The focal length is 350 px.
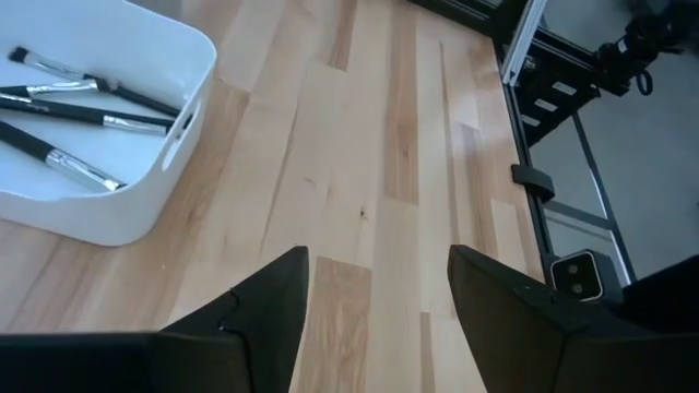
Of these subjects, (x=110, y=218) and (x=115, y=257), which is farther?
(x=115, y=257)

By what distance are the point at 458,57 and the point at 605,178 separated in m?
2.090

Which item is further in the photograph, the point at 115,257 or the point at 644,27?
the point at 644,27

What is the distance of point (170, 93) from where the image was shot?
0.911 ft

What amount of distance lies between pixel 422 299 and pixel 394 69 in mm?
283

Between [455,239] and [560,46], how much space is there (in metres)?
0.486

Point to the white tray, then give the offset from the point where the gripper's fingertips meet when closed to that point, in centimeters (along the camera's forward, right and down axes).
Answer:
[130,207], offset (8.1, -13.0, -1.5)

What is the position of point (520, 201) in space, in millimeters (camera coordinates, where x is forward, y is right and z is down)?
(396, 189, 2)

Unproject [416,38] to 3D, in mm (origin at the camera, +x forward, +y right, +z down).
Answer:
(490, 90, -224)

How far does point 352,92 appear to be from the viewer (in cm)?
38.5

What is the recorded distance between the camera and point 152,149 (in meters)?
0.265

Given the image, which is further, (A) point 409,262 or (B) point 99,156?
(A) point 409,262

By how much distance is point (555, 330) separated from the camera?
0.198ft

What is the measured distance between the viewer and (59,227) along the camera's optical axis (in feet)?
0.672

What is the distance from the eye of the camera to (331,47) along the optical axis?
411 mm

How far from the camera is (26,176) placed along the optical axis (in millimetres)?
226

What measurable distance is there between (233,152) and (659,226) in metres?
2.569

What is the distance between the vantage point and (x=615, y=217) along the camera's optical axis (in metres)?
1.925
